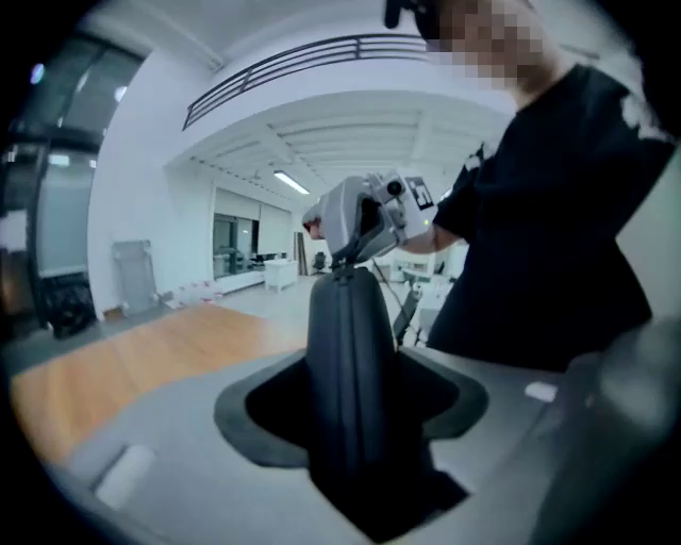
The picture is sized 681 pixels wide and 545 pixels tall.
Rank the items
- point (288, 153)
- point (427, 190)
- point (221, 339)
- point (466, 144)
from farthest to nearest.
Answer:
point (288, 153) > point (466, 144) > point (221, 339) > point (427, 190)

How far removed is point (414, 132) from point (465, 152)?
78.2 cm

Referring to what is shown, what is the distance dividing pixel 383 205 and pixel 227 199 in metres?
4.07

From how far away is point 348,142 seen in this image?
178.9 centimetres

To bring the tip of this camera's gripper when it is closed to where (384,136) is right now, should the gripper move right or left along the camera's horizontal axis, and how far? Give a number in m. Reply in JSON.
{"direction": "right", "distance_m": 0.441}

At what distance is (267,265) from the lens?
11.429 feet

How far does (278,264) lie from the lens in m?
3.47

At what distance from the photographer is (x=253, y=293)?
132.42 inches

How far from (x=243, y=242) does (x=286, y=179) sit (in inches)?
88.54

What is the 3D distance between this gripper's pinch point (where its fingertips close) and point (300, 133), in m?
2.40

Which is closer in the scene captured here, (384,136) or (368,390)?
(368,390)

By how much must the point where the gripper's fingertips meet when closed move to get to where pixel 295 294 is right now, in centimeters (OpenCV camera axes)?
(-124.9, 52.0, 353.5)

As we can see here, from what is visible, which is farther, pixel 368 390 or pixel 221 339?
pixel 221 339

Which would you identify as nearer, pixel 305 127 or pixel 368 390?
pixel 368 390

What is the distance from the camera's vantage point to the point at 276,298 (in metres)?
3.25

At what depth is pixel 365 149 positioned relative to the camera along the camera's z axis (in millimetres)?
1931

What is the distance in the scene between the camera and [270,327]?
56.5 cm

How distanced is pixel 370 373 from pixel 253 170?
3593 millimetres

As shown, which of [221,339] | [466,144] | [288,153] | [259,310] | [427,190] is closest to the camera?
[427,190]

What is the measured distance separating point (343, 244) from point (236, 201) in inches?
167.85

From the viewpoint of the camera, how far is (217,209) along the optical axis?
8.774 feet

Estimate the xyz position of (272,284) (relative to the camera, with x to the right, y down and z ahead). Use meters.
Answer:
(-1.772, 0.348, 3.569)

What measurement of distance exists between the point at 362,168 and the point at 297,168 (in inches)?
44.64

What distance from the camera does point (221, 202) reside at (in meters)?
2.74

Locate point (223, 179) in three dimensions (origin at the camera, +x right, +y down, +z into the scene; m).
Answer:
(-2.474, -1.813, 2.474)

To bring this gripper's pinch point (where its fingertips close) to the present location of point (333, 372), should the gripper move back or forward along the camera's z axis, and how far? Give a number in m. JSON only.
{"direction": "back", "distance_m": 0.029}

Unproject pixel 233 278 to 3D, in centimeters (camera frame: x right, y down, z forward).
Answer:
(-254.0, 18.5, 311.6)
